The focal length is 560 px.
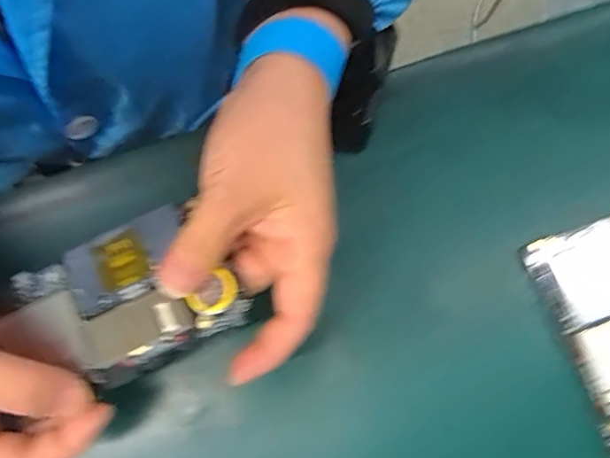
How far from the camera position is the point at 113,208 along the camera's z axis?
1.127 ft

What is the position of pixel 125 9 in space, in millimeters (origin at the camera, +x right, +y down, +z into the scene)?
(-80, -98, 251)

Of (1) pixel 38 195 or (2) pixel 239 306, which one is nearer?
(2) pixel 239 306

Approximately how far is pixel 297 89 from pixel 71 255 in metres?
0.131

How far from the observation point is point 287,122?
0.244 m

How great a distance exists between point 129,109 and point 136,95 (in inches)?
0.68

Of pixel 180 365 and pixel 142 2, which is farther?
pixel 180 365

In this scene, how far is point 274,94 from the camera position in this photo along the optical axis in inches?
9.62

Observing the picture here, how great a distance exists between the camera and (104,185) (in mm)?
342

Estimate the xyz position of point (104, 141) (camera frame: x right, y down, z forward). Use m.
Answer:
(-0.132, -0.058, 0.370)

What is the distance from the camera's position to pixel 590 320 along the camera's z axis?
0.308 metres

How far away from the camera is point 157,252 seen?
0.848 feet

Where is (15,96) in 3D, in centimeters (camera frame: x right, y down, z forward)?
(-14.2, -6.5, 27.6)

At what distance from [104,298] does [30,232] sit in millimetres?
101

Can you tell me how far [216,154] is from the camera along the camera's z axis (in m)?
0.242

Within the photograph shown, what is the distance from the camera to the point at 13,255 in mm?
324

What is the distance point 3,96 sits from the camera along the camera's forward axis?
0.271m

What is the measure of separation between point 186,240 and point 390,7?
168 mm

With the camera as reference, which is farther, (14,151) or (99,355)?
(14,151)

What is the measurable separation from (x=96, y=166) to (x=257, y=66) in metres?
0.145

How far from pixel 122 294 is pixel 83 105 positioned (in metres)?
0.120
